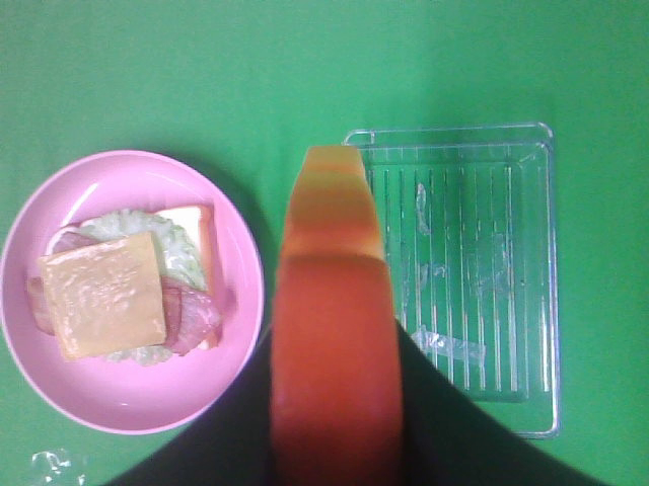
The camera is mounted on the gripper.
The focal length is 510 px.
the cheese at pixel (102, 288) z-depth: 36.9 cm
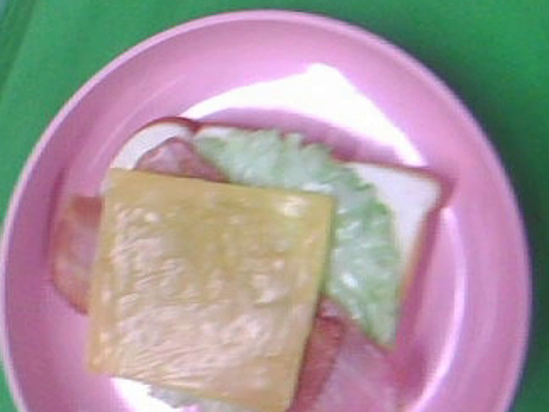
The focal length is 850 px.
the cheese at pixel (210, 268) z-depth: 31.2 cm
